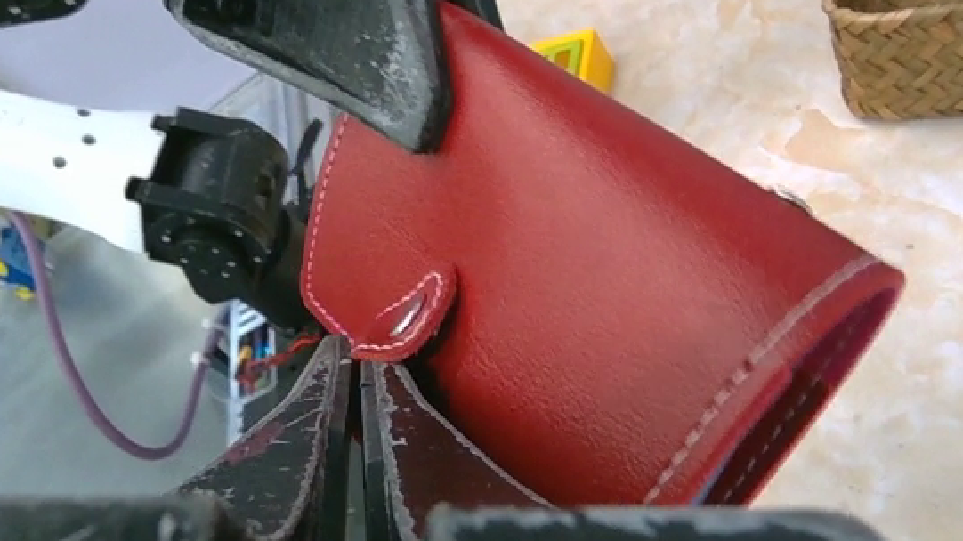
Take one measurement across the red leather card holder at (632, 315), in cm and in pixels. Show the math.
Physical span: about 9.7 cm
Edges: (330, 148), (803, 431)
Span in pixels = sqrt((803 - 330)^2 + (431 - 148)^2) = 551 px
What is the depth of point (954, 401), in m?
0.276
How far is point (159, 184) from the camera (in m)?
0.404
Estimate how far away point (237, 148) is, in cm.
41.6
